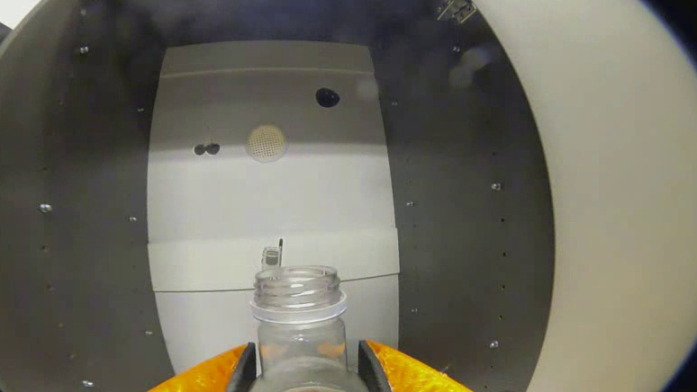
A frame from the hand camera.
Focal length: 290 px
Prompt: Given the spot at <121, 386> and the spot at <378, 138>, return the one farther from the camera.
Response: the spot at <378, 138>

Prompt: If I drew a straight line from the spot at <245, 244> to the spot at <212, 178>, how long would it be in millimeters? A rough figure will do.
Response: 105 millimetres

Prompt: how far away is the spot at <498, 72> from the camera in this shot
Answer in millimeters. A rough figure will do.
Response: 186 millimetres

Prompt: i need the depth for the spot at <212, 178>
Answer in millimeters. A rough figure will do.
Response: 340 millimetres

